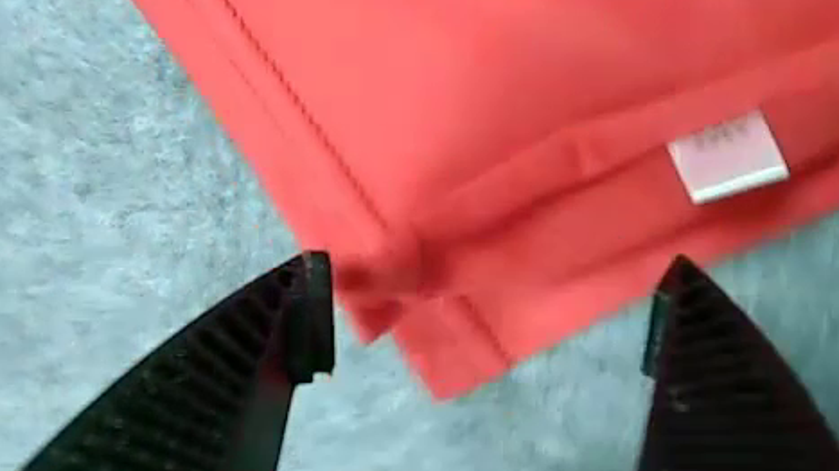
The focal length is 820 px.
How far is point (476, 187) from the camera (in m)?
0.15
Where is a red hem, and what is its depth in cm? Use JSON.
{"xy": [428, 342], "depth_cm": 17.2}
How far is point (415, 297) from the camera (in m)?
0.16
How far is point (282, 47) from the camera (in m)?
0.16
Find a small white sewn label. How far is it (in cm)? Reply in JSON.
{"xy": [728, 159], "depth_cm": 14.8}
